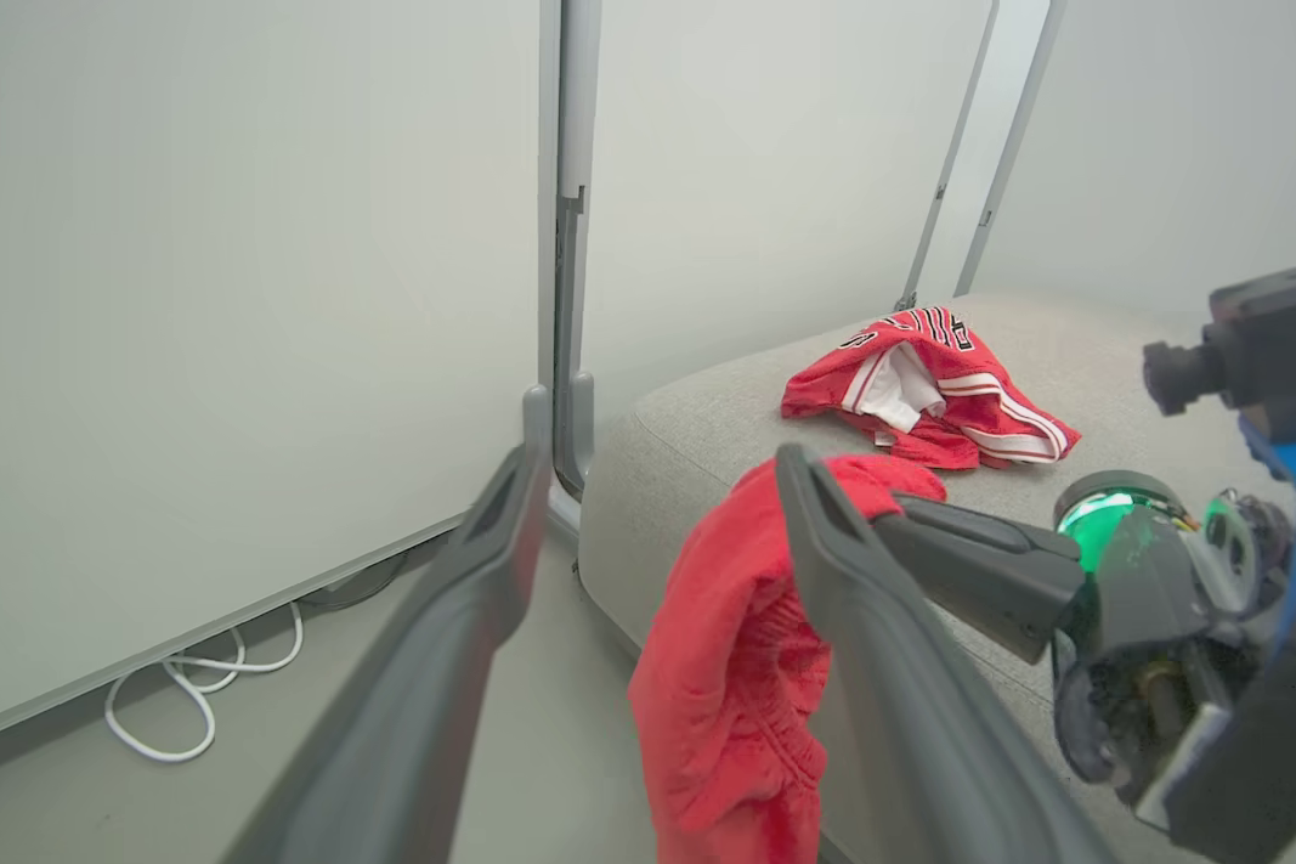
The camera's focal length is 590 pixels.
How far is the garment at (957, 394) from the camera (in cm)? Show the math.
Real size ≈ 21.1 cm
Endpoints: (831, 351), (1079, 437)
Apparent size = √((1079 − 831)² + (437 − 351)²) = 262 px
Depth = focal length × real size / apparent size = 590 × 21.1 / 262 = 47.5 cm
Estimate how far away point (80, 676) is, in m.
0.53
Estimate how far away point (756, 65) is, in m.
0.83
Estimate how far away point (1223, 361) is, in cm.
11.7
